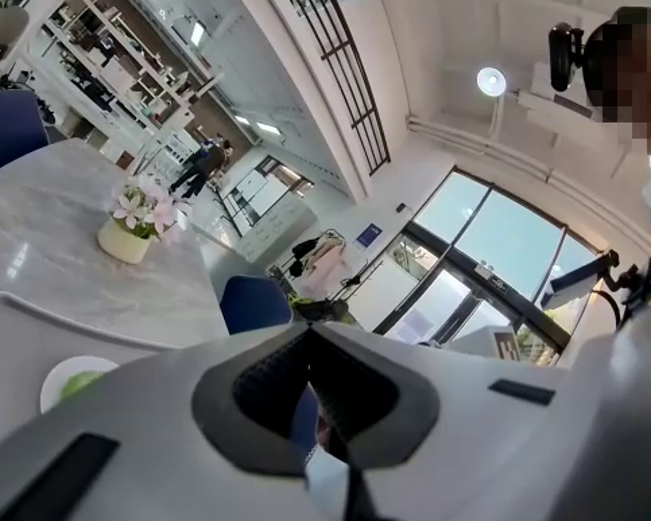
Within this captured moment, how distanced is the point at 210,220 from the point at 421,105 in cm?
539.9

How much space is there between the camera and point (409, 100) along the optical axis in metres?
3.52

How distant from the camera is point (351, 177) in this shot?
3.61 m

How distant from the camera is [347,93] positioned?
2615 millimetres

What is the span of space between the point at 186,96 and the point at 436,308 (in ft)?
14.71

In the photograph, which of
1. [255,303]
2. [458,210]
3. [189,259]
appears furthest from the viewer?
[458,210]

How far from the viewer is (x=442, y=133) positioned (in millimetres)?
3565

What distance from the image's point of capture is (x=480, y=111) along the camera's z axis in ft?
10.12

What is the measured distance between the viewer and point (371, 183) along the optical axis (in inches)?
156.10

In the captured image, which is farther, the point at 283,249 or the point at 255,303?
the point at 283,249

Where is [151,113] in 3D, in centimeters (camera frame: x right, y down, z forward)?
(-191.0, -156.3, 142.7)

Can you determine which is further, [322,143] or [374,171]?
[374,171]

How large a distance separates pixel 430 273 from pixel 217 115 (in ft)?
20.28

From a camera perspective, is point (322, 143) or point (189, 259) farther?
point (322, 143)

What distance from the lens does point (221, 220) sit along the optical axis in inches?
176.56

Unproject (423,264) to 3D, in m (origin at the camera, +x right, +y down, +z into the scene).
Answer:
(1.704, 0.100, 3.443)

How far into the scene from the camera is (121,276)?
341 millimetres

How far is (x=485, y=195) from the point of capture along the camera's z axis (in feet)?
11.14

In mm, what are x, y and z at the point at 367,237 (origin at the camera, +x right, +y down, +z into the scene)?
(782, -417, 3789)

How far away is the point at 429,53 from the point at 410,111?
4.368 ft

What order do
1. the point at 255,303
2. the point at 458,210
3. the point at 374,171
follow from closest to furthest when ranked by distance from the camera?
the point at 255,303
the point at 458,210
the point at 374,171

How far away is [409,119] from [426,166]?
1213 millimetres

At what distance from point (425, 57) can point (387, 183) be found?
9.076 ft
